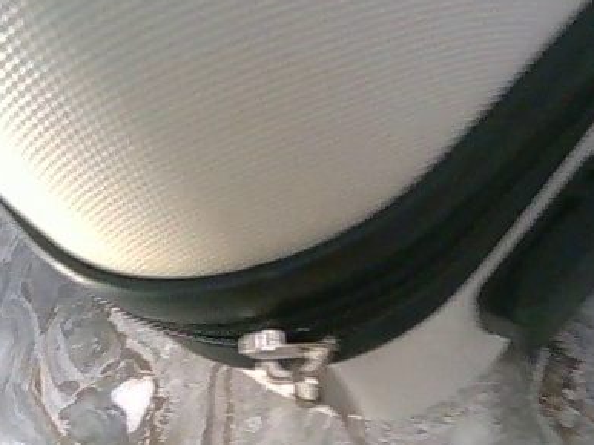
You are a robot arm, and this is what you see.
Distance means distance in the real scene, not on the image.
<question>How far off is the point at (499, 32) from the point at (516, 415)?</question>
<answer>Somewhere around 131 mm.</answer>
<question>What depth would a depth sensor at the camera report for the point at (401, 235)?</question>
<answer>89 mm or so.</answer>
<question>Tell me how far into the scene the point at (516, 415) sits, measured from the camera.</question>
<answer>I'd say 175 mm.</answer>
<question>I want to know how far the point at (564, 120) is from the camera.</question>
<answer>Looks like 99 mm.</answer>
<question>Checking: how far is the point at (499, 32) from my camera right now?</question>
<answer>I'd estimate 82 mm.</answer>
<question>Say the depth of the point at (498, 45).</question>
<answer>It's roughly 84 mm from the lens.</answer>
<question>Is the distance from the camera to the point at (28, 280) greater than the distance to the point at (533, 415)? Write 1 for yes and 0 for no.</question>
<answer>1</answer>
